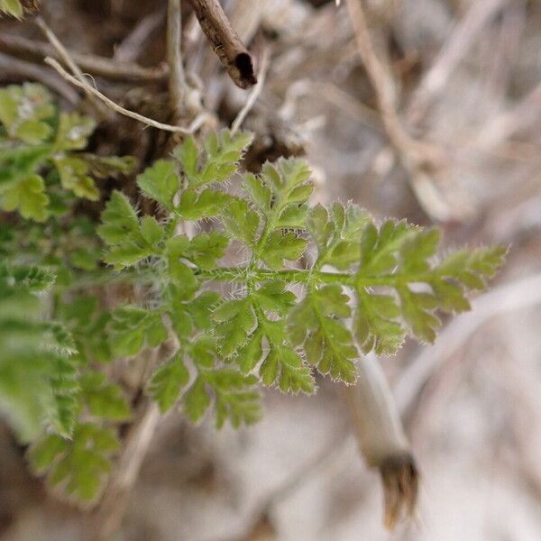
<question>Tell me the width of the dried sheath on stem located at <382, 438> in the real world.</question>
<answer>~0.5 cm</answer>
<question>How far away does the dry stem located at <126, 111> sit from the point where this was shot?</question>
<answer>~8.4 cm</answer>
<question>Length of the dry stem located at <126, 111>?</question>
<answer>~1.7 cm</answer>
